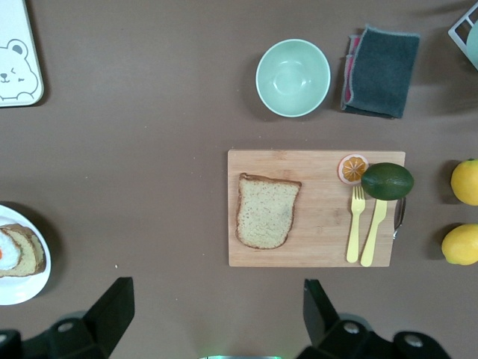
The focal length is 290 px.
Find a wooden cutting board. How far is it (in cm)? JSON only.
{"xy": [316, 243], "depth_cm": 57.8}
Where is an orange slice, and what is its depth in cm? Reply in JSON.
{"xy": [352, 166], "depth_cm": 53.3}
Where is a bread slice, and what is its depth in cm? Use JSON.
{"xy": [264, 217], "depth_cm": 56.1}
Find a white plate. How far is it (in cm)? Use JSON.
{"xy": [17, 289], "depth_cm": 60.0}
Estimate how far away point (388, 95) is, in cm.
49.8
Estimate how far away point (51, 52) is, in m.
0.510
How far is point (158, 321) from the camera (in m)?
0.639
